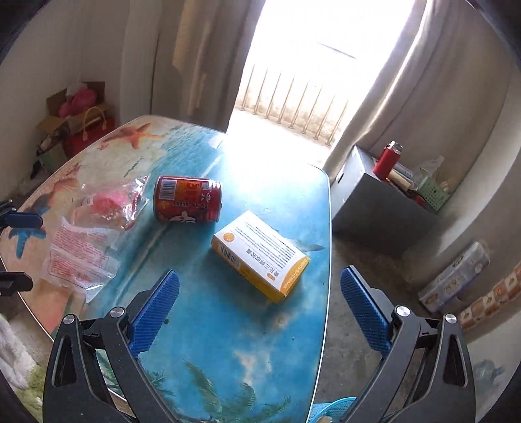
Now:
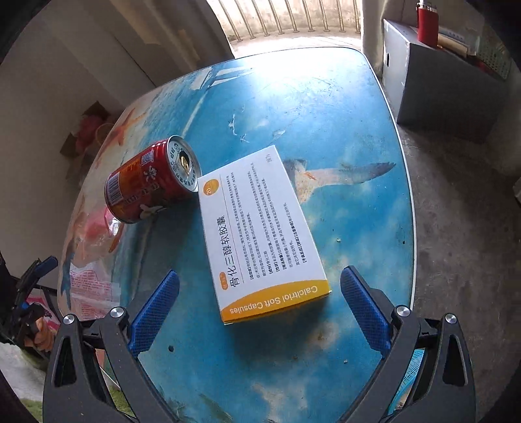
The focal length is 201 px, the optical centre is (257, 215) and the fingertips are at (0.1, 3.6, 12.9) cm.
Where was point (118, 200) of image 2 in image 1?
[167, 198]
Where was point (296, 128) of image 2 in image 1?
[277, 212]
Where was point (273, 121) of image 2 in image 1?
[265, 202]
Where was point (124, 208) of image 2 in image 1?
[168, 206]
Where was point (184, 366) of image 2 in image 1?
[175, 337]
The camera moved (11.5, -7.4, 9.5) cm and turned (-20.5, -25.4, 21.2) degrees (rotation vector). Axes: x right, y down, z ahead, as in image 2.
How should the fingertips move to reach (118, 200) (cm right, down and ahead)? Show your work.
Match in image 1: (167, 198)
Lens distortion: too large to triangulate
Estimated depth ≈ 16.2 cm
Right of the camera ≈ -13.7 cm
Down from the camera ≈ -1.5 cm
From the fingertips = (right, down, depth) − fingertips = (-13.7, -1.5, 16.2) − (0.1, 3.6, 12.9) = (-13.8, -5.1, 3.3) cm
Between the fingers? no
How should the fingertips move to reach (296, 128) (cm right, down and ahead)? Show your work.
Match in image 1: (277, 212)
Lens distortion: small
Without the rotation = (277, 212) rotated by (20.5, 25.4, -21.2) degrees = (364, 101)
Disparity in x = 364 − 296 = 68 px
Pixels from centre = 364 − 257 = 107 px
Depth = (focal length × move right − pixels from centre × move ahead) ÷ disparity = (201 × 11.5 − 107 × 9.5) ÷ 68 = (2311.5 − 1016.5) ÷ 68 = 1295 ÷ 68 = 19.0 cm
Right of the camera ≈ 4.0 cm
Down from the camera ≈ -8.9 cm
From the fingertips = (right, down, depth) − fingertips = (4.0, -8.9, 19.0) − (0.1, 3.6, 12.9) = (3.9, -12.5, 6.1) cm
Between the fingers? no
